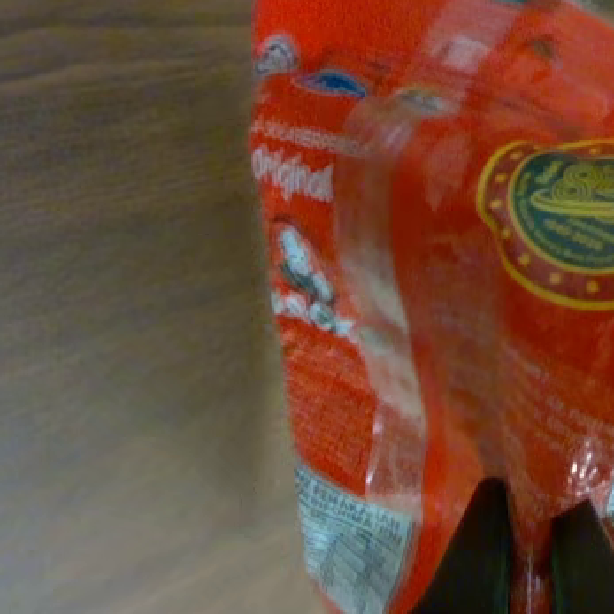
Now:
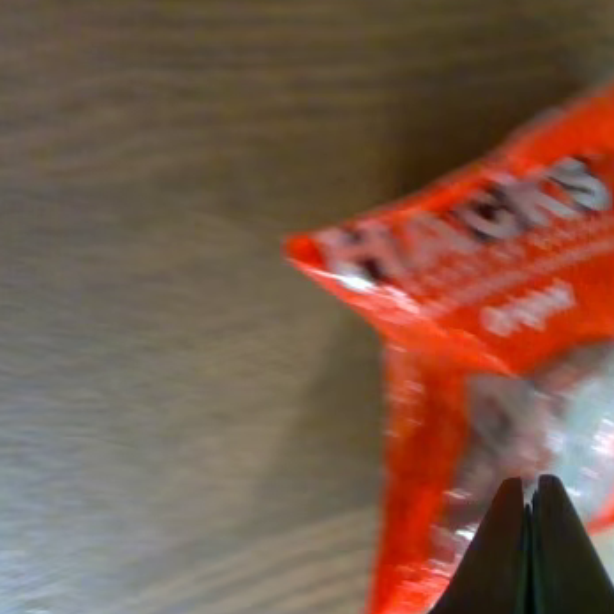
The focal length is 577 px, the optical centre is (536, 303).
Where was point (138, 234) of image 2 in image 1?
[83, 183]
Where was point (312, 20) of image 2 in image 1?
out of view
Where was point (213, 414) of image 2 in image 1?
[183, 409]
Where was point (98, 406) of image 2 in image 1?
[27, 410]
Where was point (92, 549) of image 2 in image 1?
[21, 588]
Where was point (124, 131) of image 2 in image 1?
[60, 39]
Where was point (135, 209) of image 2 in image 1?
[78, 149]
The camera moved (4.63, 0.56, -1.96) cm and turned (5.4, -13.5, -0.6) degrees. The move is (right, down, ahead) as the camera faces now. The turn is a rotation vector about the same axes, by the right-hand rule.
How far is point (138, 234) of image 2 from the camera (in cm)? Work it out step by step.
In image 1: (83, 183)
Lens distortion: small
With the camera's turn undone = (83, 183) rotated by (-5.4, 13.5, 0.6) degrees = (277, 248)
Shift in x = 277 - 138 = 139 px
Pixels from centre = 277 - 536 = -259 px
Depth = (focal length * move right - pixels from centre * move ahead) / shift = (577 * 4.63 - (-259) * (-1.96)) / 139 = (2671.51 - 507.64) / 139 = 2163.87 / 139 = 15.6 cm
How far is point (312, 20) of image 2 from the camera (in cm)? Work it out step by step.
In image 1: out of view, so can't triangulate
Depth by eye ~ 15.6 cm
